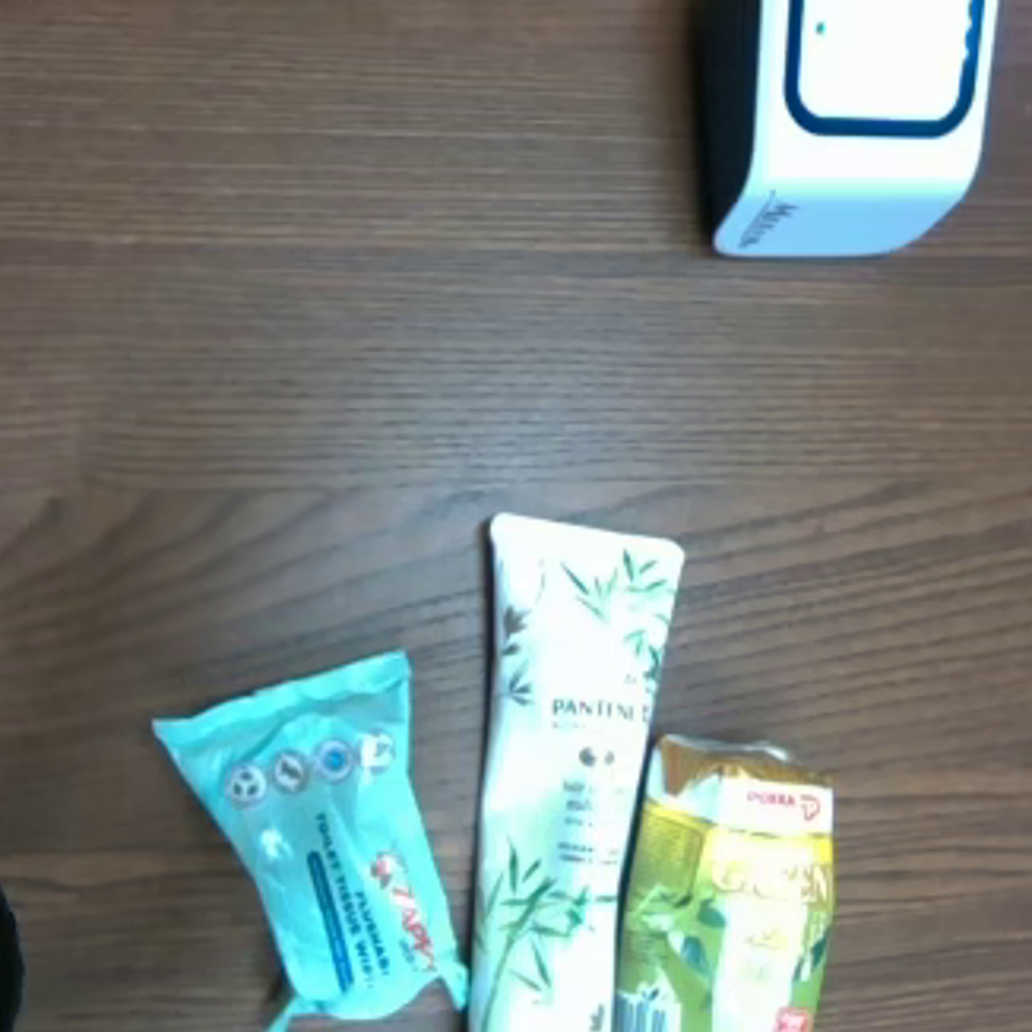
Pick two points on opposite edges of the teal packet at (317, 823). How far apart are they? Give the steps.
Actual size: about 11.5 cm
Edges: (278, 685), (372, 1016)
Size in pixels = sqrt((372 - 278)^2 + (1016 - 685)^2) = 344 px
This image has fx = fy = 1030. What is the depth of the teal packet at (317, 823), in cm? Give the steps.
Distance = focal length * actual size / size in pixels = 1030 * 11.5 / 344 = 34.4 cm
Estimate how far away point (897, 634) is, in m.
0.42
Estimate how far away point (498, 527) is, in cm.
37.7
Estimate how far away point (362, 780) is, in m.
0.35
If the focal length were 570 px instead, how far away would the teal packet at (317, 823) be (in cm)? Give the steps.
Distance = focal length * actual size / size in pixels = 570 * 11.5 / 344 = 19.1 cm
